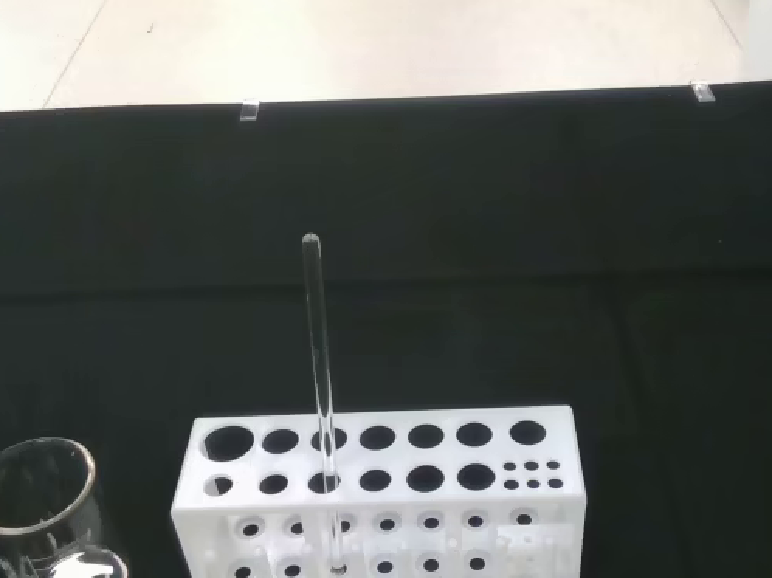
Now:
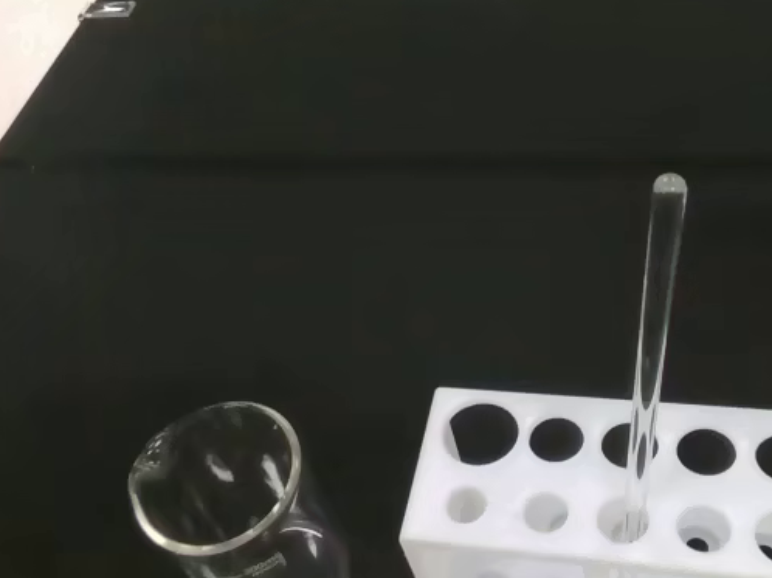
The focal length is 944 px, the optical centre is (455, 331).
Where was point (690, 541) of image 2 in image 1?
[367, 489]
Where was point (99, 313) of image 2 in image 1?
out of view
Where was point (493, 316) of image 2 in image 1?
[240, 393]
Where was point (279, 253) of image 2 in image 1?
[63, 361]
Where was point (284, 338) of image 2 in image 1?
[70, 421]
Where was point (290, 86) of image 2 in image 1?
[68, 239]
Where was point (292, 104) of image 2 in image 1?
[70, 252]
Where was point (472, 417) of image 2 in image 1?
[222, 435]
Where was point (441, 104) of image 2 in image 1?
[195, 249]
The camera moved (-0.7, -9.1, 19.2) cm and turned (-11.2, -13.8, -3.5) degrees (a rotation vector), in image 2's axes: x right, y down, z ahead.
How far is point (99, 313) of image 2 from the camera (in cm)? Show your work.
Same point in image 1: out of view, so can't triangulate
Depth by eye ~ 57.6 cm
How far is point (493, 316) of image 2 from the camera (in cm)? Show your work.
Same point in image 1: (240, 393)
Lens distortion: small
With the camera's turn undone = (240, 393) rotated by (11.2, 13.8, 3.5) degrees = (473, 202)
Disparity in y = 202 - 316 = -114 px
Pixels from centre = 202 - 331 = -129 px
Depth = (focal length * move down - pixels from centre * move ahead) / disparity = (944 * (-9.1) - (-129) * 19.2) / (-114) = (-8590.4 - (-2476.8)) / (-114) = -6113.6 / (-114) = 53.6 cm
